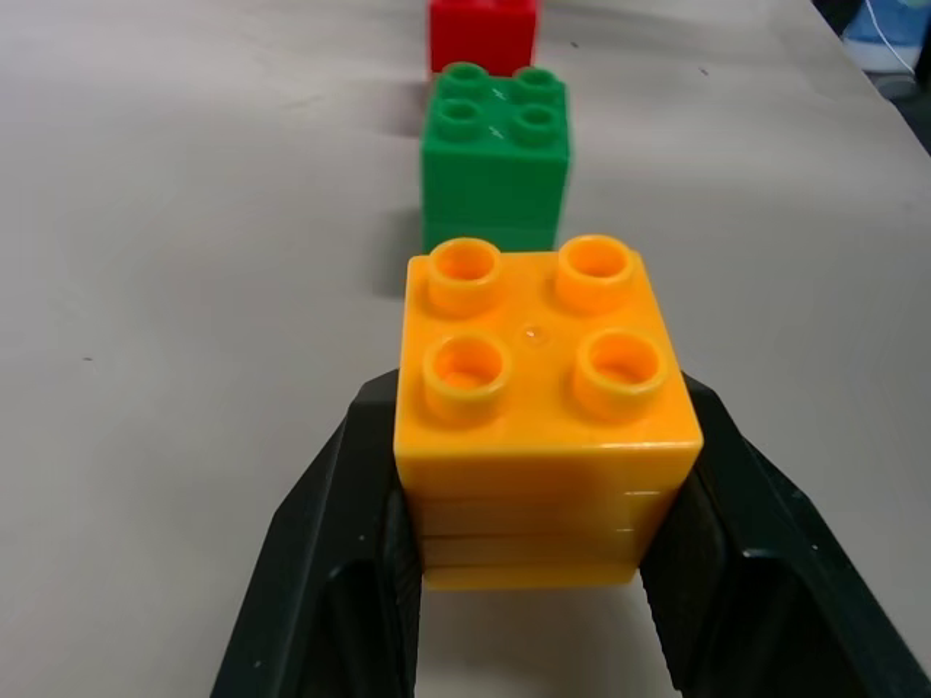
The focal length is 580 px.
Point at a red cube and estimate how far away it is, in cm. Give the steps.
Pixel: (486, 32)
Endpoints: (429, 38), (534, 38)
Span in the image = 534 - 429 = 105 px
Real span: about 3.0 cm
Distance from the camera = focal length * real span / span in the image = 580 * 3.0 / 105 = 16.6 cm
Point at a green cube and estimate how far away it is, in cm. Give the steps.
Pixel: (496, 131)
Endpoints: (422, 157), (569, 157)
Span in the image = 569 - 422 = 147 px
Real span: about 3.0 cm
Distance from the camera = focal length * real span / span in the image = 580 * 3.0 / 147 = 11.8 cm
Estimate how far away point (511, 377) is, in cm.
6.7
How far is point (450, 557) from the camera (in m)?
0.076
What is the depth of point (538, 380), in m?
0.067
